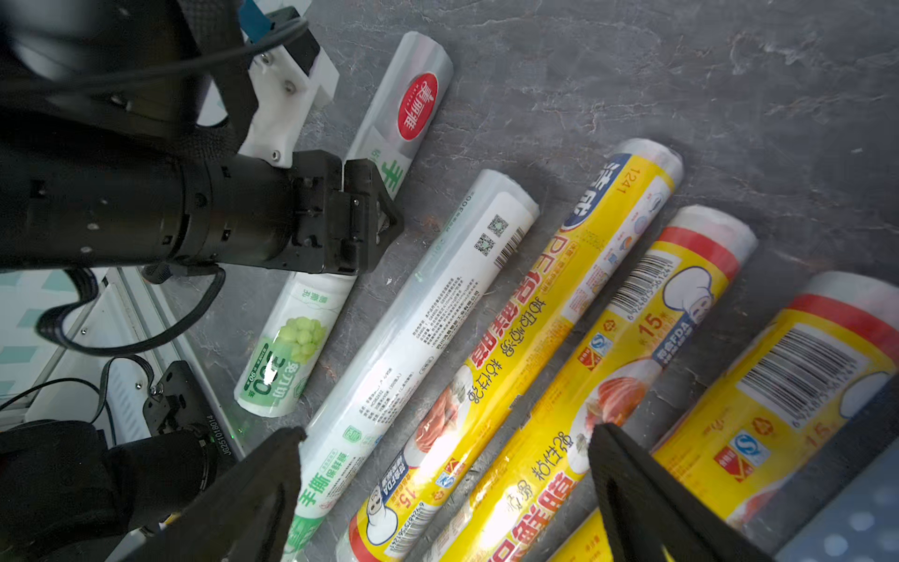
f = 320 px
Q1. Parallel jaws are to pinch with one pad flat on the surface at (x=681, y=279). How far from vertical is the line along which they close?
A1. 3 deg

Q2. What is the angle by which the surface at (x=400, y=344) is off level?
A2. 3 deg

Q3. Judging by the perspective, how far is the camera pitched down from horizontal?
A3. 68 deg

